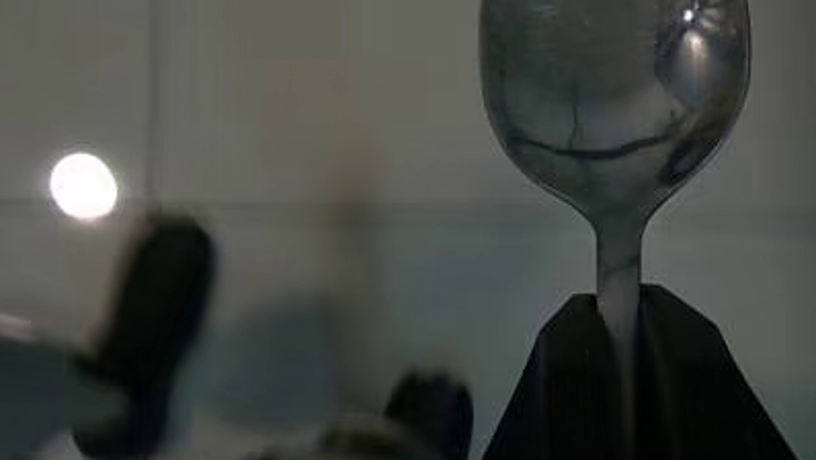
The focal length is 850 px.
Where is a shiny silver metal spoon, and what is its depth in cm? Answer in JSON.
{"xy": [616, 25], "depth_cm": 11.7}
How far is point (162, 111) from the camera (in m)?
0.654
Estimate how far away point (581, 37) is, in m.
0.117
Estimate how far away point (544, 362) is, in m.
0.112
